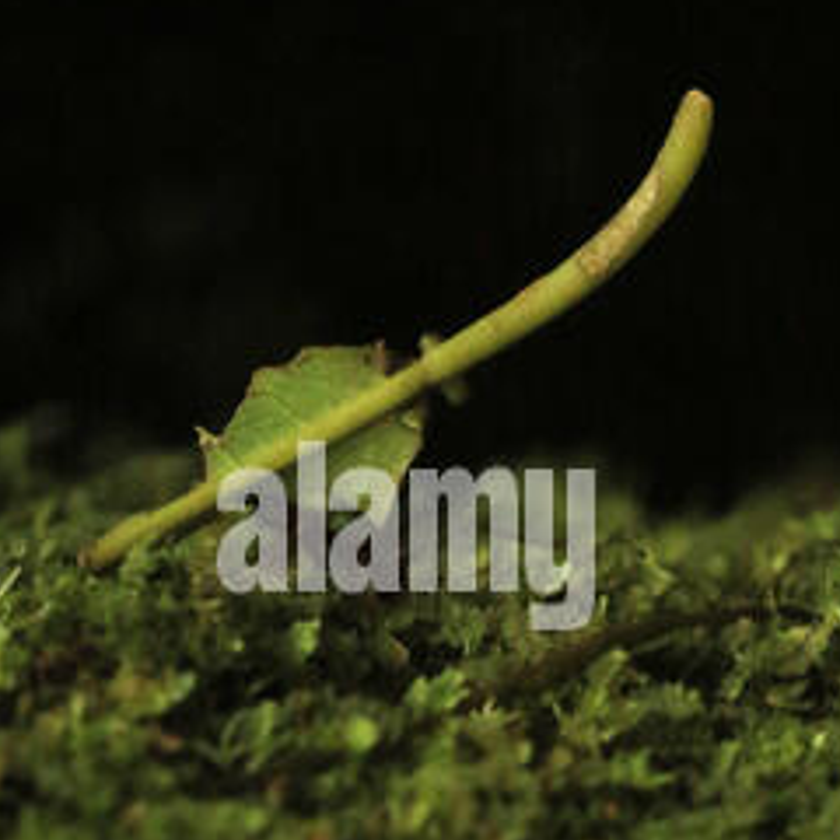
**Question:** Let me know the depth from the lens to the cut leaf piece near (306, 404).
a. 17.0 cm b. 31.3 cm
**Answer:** a. 17.0 cm

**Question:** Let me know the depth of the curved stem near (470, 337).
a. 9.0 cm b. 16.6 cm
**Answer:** b. 16.6 cm

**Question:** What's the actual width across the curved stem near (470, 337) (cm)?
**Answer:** 0.2 cm

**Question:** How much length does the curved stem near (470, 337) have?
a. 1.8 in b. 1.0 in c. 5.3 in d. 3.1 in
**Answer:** a. 1.8 in

